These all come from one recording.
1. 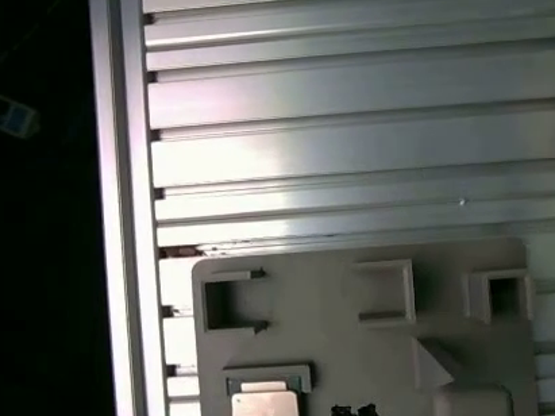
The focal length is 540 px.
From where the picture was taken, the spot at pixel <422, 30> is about 356 millimetres away.
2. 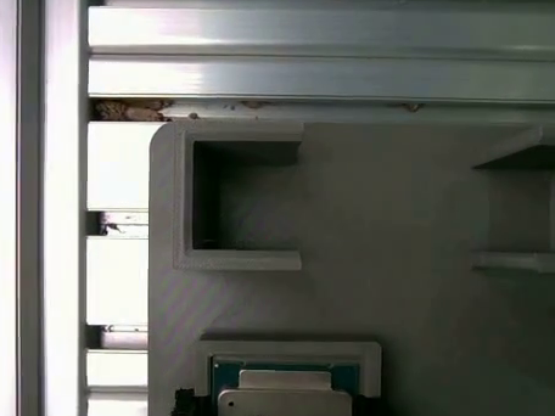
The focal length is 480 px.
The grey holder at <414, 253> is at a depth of 164 millimetres.
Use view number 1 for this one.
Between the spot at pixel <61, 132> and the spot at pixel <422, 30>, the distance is 1096 millimetres.
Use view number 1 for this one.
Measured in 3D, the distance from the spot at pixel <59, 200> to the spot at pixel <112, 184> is 970 millimetres.
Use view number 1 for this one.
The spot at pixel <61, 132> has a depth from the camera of 1281 millimetres.
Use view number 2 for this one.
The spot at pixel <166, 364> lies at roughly 158 millimetres from the camera.
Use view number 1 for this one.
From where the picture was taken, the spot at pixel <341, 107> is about 359 millimetres away.
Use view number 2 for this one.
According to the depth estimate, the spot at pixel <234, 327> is 160 millimetres from the camera.
